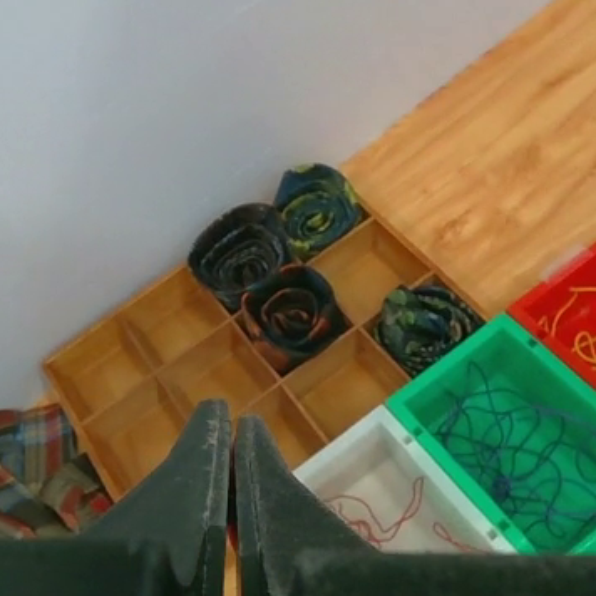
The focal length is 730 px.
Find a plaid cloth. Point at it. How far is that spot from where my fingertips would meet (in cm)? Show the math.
Where the fingertips would meet: pixel (233, 426), depth ≈ 14.9 cm
Plaid cloth: pixel (295, 320), depth ≈ 64.8 cm
Forward = object depth − fingertip depth = 64.8 − 14.9 = 49.9 cm
Right of the fingertips ≈ 5.3 cm
Down from the fingertips ≈ -3.2 cm
Straight-line distance = √(forward² + right² + down²) = √(49.9² + 5.3² + (-3.2)²) = 50.3 cm
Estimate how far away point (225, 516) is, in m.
0.095
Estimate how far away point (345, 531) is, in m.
0.083
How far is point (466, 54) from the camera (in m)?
0.793
